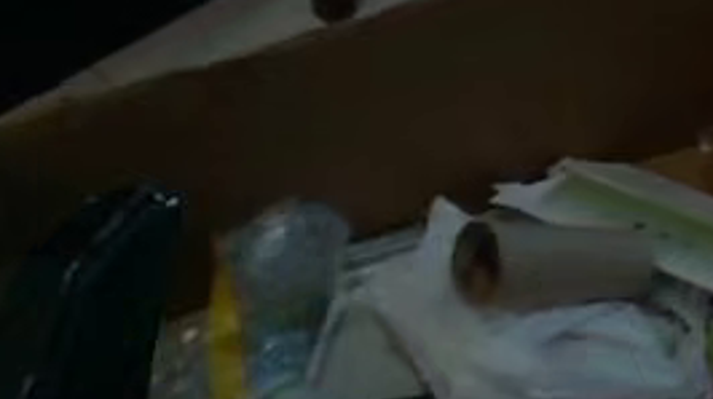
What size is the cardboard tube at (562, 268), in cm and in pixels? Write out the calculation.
Physical size ≈ 10.0 cm
Edge pixels: (453, 261), (651, 275)
Apparent size = √((651 - 453)² + (275 - 261)²) = 198 px
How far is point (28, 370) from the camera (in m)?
0.077
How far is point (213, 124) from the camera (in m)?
0.542
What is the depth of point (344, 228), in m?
0.586
